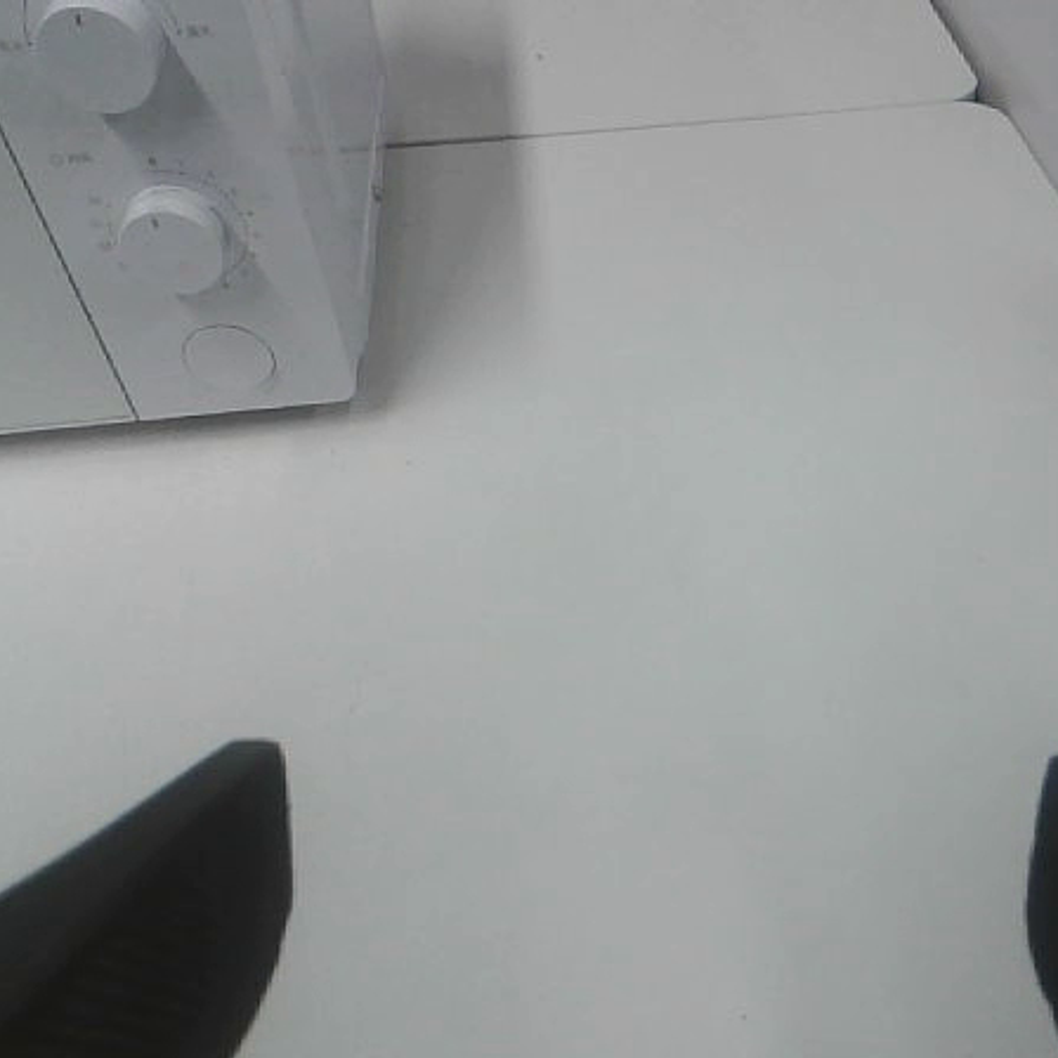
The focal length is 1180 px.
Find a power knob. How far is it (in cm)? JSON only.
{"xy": [175, 242], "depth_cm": 42.8}
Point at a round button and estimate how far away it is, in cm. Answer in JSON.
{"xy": [100, 48], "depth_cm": 37.7}
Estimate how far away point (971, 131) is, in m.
0.66
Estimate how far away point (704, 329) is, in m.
0.56
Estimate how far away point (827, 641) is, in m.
0.43
